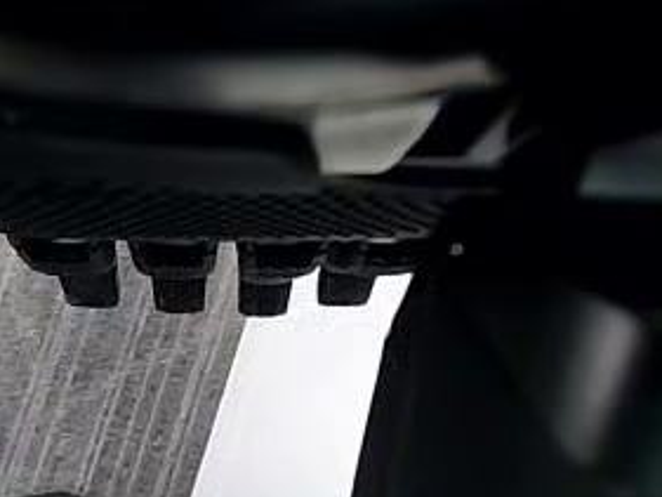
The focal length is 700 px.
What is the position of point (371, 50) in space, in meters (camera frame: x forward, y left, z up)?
(0.052, -0.002, 0.013)

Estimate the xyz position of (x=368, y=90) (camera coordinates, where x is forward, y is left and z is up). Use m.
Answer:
(0.055, -0.002, 0.011)

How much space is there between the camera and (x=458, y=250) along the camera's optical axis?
5.6 centimetres

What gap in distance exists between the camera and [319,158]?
0.194 feet

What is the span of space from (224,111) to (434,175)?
0.058 feet

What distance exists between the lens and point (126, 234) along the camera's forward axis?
0.278 feet

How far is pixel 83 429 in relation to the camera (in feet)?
1.782

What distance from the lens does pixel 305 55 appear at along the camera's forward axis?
5.3cm

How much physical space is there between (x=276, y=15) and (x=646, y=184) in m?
0.026

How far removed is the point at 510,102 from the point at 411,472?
2.7 cm

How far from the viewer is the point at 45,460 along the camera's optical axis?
524 millimetres

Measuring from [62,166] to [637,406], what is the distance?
0.150ft

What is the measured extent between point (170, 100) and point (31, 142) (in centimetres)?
1.2

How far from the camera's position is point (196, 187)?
0.209 feet

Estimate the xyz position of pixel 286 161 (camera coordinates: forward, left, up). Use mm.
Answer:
(59, 4, 7)

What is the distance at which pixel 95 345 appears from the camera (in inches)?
22.25

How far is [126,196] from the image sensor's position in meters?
0.069
